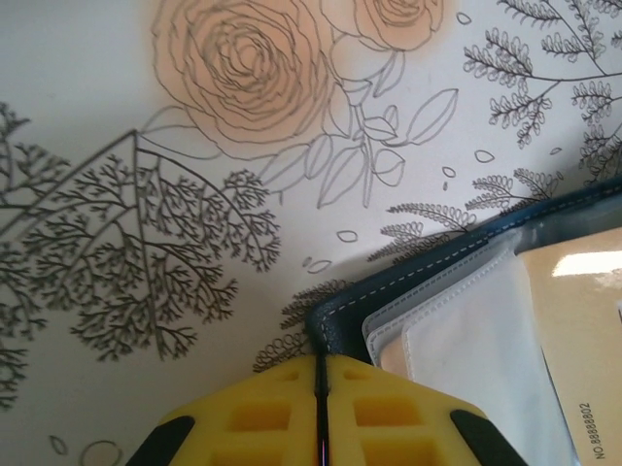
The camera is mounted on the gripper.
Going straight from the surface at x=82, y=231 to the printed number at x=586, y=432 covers 15 cm.
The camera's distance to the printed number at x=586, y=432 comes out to 12 cm.
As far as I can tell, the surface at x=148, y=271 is 8 cm from the camera.
